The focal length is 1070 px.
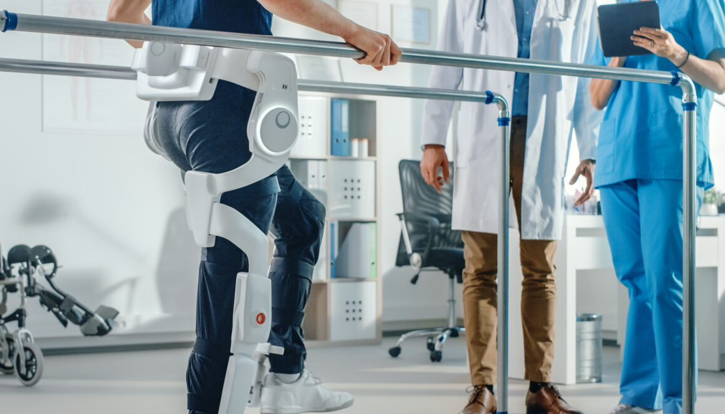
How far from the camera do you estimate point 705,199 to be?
479cm

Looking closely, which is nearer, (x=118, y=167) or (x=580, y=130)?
(x=580, y=130)

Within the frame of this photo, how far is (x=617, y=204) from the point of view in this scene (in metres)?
2.90

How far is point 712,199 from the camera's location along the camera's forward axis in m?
4.77

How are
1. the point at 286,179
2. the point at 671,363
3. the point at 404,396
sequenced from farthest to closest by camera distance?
the point at 404,396 → the point at 671,363 → the point at 286,179

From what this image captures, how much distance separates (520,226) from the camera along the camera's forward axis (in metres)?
3.06

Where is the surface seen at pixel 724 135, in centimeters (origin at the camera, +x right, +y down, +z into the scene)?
(179, -35, 543)

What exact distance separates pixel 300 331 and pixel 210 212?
578 mm

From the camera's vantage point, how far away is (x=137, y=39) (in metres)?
1.65

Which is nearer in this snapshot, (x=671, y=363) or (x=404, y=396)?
(x=671, y=363)

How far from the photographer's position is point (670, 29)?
113 inches

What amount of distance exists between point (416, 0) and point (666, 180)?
354cm

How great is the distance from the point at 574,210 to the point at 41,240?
7.81 feet

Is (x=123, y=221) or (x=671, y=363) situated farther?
(x=123, y=221)

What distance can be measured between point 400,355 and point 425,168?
198 cm

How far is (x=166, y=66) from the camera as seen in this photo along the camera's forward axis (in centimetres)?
184

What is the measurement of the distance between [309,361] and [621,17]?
94.0 inches

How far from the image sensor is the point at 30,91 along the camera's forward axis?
4806 mm

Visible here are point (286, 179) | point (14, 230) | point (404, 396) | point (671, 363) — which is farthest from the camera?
point (14, 230)

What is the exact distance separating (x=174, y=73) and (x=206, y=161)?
0.16 m

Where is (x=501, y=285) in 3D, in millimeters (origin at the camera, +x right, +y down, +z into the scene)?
(350, 200, 2725)

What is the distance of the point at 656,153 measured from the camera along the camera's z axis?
2.79 metres

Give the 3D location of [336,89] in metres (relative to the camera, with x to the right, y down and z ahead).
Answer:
(-0.06, -0.29, 2.63)
